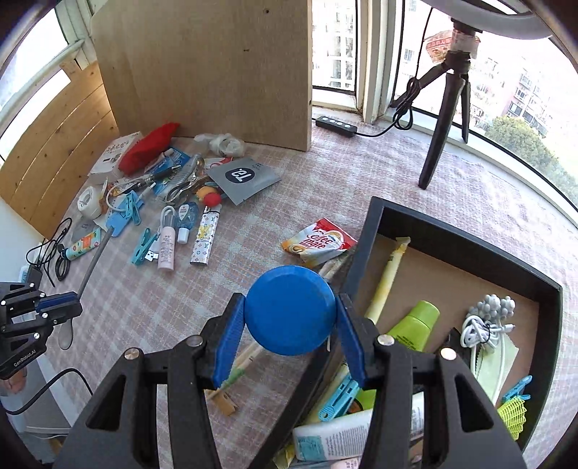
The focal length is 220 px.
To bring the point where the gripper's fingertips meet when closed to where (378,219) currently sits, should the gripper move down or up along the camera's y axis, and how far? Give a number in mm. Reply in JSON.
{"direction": "up", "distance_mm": 55}

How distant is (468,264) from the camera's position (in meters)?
0.18

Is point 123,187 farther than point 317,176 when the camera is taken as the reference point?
Yes

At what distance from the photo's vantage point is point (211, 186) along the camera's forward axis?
266mm

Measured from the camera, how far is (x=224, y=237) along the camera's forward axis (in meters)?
0.25

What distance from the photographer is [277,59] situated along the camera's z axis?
0.20 m

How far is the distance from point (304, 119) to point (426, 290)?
0.25 m

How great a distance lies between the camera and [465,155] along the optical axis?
272 mm

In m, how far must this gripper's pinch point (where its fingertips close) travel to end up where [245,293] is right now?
0.10

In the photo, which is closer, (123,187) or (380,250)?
(380,250)

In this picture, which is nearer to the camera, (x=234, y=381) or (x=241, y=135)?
(x=234, y=381)

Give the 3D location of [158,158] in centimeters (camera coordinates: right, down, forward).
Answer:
(-23.5, -14.6, 33.0)

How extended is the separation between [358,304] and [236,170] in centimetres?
21.8

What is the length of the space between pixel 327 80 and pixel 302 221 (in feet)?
0.95

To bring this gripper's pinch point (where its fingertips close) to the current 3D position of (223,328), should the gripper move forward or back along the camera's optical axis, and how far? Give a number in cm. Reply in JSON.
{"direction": "back", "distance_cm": 4.4}

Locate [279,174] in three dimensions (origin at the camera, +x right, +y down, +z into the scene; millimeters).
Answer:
(-14, -87, 285)

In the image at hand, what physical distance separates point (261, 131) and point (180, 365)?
0.31 meters

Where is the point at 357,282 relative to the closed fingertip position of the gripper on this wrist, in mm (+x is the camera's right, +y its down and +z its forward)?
(51, -4, 34)

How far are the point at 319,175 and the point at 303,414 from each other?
26.3 centimetres

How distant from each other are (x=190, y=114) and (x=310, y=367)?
15.88 inches

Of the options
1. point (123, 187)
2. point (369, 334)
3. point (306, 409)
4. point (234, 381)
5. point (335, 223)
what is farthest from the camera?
point (123, 187)

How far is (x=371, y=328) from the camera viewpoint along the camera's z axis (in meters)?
0.09

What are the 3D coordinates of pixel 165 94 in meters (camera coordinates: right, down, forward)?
(-0.225, -0.265, 0.293)

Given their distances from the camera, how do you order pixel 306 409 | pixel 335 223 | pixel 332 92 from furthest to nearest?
1. pixel 332 92
2. pixel 335 223
3. pixel 306 409

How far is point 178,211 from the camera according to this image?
0.865 feet

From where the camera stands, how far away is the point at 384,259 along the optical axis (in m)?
0.21

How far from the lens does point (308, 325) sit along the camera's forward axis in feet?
0.35
